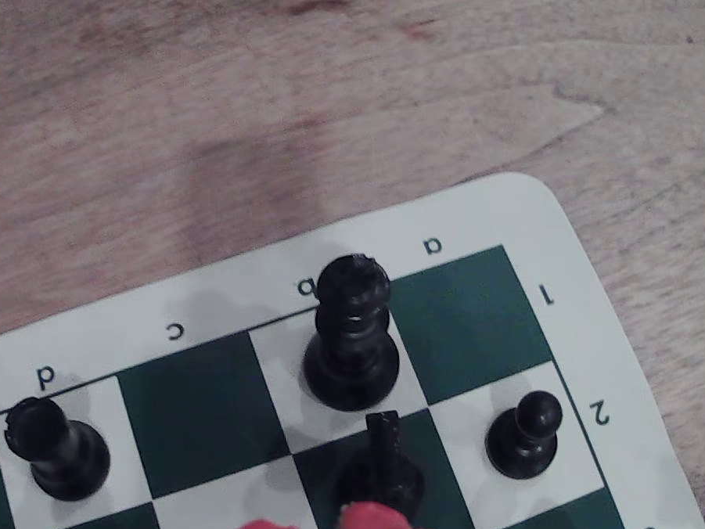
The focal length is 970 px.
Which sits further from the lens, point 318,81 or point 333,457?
point 318,81
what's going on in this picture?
some black chess pieces are standing on a green and white board on a wooden surface, with a bit of something pinkish red at the bottom edge.
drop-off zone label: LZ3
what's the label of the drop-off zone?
the drop-off zone is labelled LZ3.
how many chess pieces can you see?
four
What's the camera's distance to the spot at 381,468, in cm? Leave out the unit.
22
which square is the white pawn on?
the pawn is black, on a2
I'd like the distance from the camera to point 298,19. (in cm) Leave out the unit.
31
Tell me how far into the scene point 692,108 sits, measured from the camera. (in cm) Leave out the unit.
30
